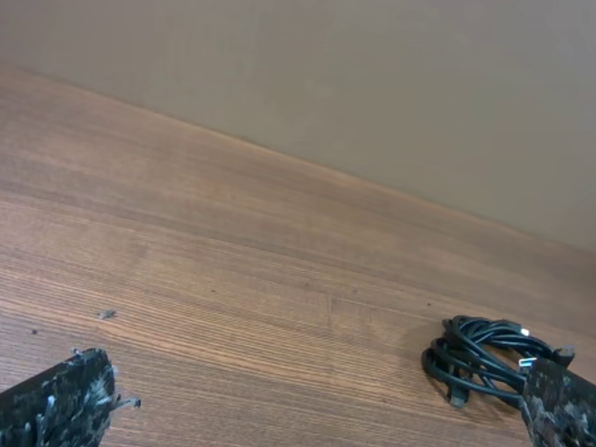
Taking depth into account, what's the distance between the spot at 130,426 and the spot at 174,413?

2.4 centimeters.

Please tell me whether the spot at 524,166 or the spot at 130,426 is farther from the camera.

The spot at 524,166.

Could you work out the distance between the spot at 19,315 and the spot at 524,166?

62.5 centimeters.

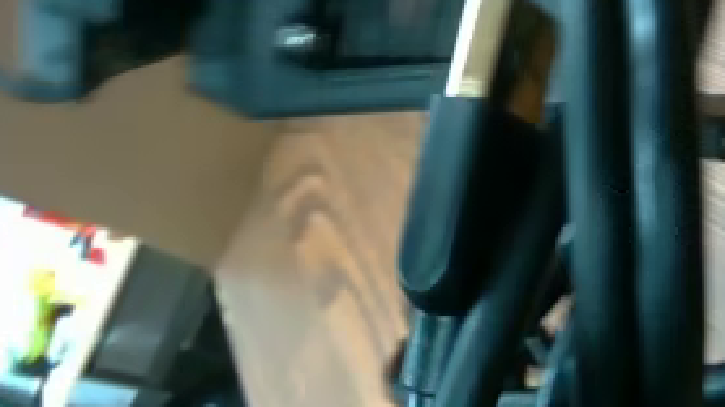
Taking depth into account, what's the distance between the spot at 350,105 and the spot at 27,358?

240.2 centimeters.

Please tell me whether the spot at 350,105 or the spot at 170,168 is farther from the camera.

The spot at 170,168.

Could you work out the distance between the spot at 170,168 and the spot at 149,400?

181.6 centimeters.

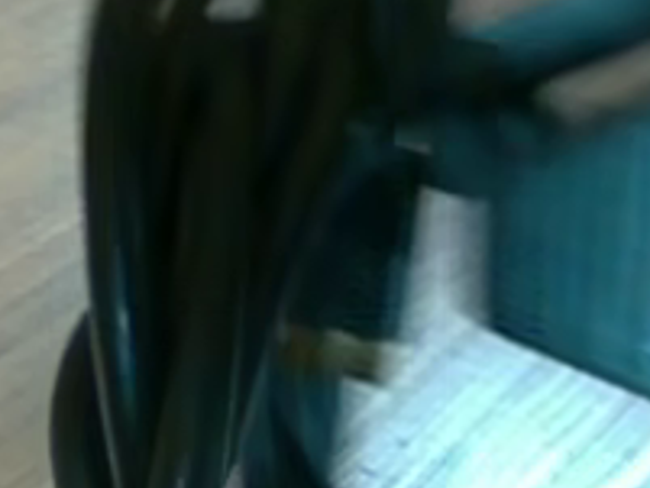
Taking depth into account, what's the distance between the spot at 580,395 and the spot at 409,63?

40.8 centimeters.

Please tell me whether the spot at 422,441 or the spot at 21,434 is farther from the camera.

The spot at 422,441.

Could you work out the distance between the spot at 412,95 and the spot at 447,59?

0.6 centimeters.

